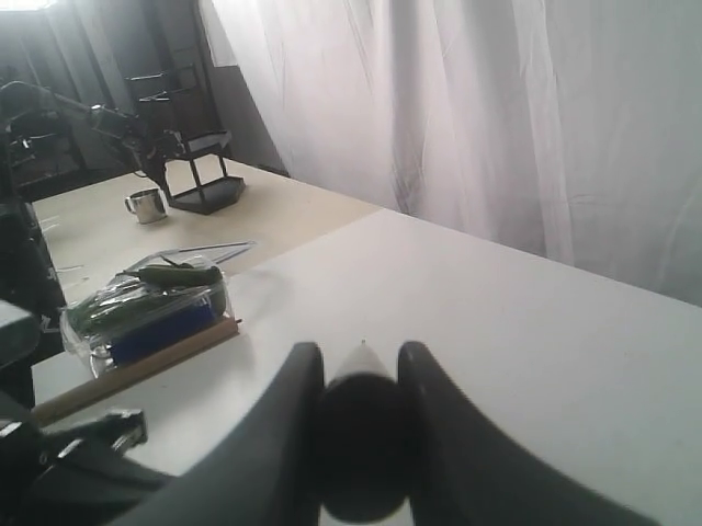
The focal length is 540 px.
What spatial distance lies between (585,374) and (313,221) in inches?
31.77

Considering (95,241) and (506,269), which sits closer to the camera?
(506,269)

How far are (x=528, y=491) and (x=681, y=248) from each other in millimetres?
848

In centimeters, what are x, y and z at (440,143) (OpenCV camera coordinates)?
(18.2, -19.2, 108.9)

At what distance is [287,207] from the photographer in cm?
148.1

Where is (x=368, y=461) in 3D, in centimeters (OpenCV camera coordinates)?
(0.3, 3.9, 9.5)

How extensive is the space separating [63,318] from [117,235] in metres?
0.73

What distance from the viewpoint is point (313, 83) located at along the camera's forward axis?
1.38 m

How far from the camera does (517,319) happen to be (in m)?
0.79

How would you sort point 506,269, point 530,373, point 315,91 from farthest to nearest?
1. point 315,91
2. point 506,269
3. point 530,373

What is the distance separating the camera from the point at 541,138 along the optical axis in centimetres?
88.9

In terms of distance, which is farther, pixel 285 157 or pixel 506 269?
pixel 285 157

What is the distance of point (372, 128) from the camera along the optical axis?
1.25m

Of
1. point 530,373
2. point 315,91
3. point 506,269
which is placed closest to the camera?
point 530,373

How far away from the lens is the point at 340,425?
98 mm

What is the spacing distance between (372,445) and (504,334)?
2.309ft

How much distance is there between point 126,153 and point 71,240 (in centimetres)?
47.4

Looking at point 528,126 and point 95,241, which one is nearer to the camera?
point 528,126

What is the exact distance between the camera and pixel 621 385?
0.63 meters

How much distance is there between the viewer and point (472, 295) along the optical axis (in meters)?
0.88

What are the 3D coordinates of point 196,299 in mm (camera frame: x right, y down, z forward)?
(-226, 91, 800)

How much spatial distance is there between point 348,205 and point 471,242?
17.14 inches

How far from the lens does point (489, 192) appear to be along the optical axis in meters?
1.03
